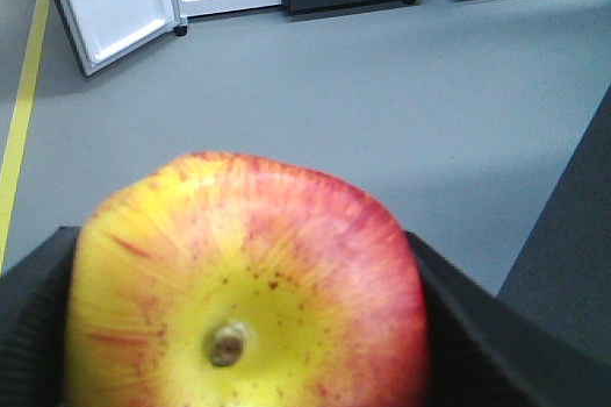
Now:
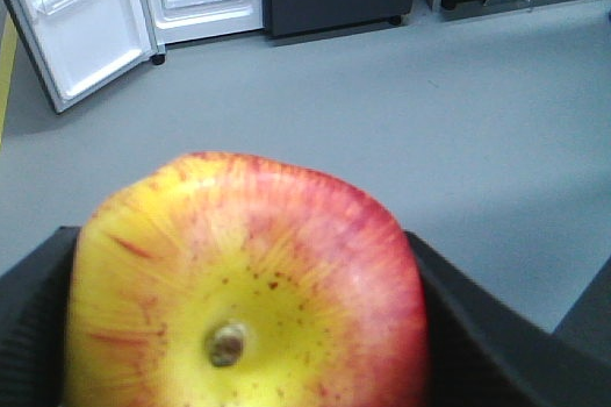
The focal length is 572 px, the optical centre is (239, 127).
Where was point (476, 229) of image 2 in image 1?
[477, 191]
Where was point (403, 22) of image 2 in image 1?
[417, 1]
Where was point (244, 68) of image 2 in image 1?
[262, 40]
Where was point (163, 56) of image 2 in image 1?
[185, 28]
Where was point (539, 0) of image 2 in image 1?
out of view
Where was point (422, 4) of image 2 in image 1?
out of view
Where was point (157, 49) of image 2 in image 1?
[180, 21]
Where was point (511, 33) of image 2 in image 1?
[521, 14]
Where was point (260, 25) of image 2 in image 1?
[279, 1]
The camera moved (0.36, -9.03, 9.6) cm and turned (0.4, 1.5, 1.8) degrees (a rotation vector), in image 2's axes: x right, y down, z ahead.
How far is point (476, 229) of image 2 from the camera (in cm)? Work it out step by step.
In image 1: (477, 191)
Lens distortion: small
Without the rotation = (477, 191) rotated by (-0.4, -1.5, -1.8) degrees = (462, 187)
Shift in y = 187 - 229 = -42 px
Pixels from centre = 187 - 127 = 60 px
Depth = (focal length · move down - pixels from centre · move ahead) / shift = (572 · (-9.03) - 60 · 9.6) / (-42) = (-5165.16 - 576) / (-42) = -5741.16 / (-42) = 136.7 cm
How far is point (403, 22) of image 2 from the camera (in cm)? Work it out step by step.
In image 1: (417, 1)
Lens distortion: small
Without the rotation = (417, 1) rotated by (-0.4, -1.5, -1.8) degrees = (397, 1)
Shift in y = 1 - 22 = -21 px
Pixels from centre = 1 - 127 = -126 px
Depth = (focal length · move down - pixels from centre · move ahead) / shift = (572 · (-9.03) - (-126) · 9.6) / (-21) = (-5165.16 - (-1209.6)) / (-21) = -3955.56 / (-21) = 188.4 cm
